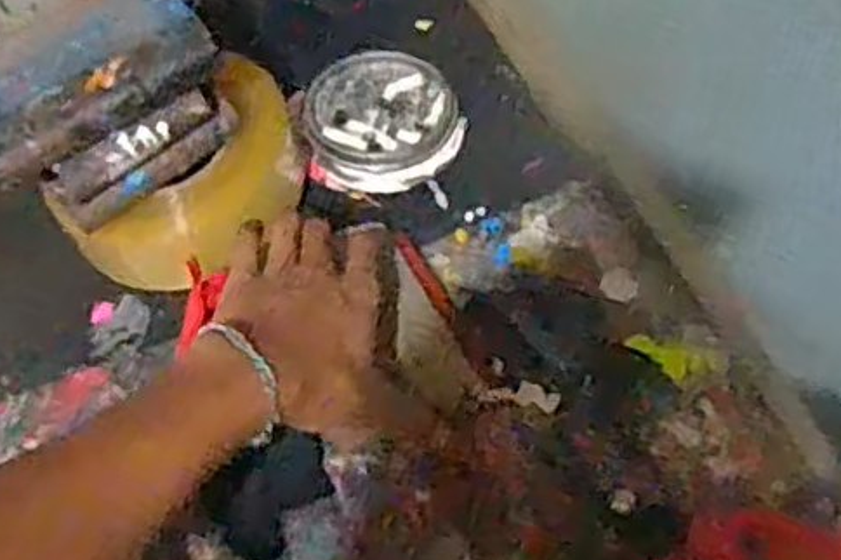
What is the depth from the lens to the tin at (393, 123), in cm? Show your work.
Edges: (298, 123), (467, 123)
Actual size across the view ~ 11.6 cm
Apparent size = 467 - 298 = 169 px
Focal length ~ 1050 px
Distance from the camera = focal length * actual size / apparent size = 1050 * 11.6 / 169 = 72.1 cm
